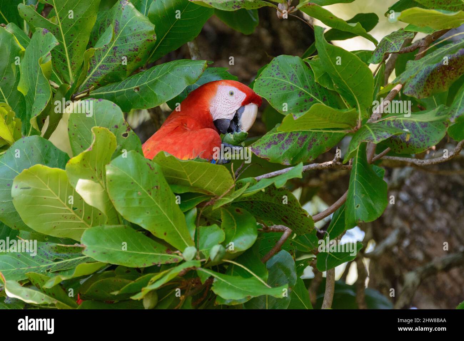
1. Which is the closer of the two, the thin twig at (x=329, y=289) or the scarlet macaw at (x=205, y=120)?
Looking at the thin twig at (x=329, y=289) and the scarlet macaw at (x=205, y=120), what sits nearer the lens is the thin twig.
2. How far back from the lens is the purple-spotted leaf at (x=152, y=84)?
The purple-spotted leaf at (x=152, y=84) has a depth from the camera of 95.7 cm.
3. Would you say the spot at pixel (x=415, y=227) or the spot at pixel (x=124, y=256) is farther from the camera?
Of the spot at pixel (x=415, y=227) and the spot at pixel (x=124, y=256), the camera is farther from the spot at pixel (x=415, y=227).
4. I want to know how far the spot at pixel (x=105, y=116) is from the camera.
The camera's distance to the spot at pixel (x=105, y=116) comes out to 82.6 cm.
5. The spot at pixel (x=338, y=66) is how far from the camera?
The camera is separated from the spot at pixel (x=338, y=66) by 84.9 cm.
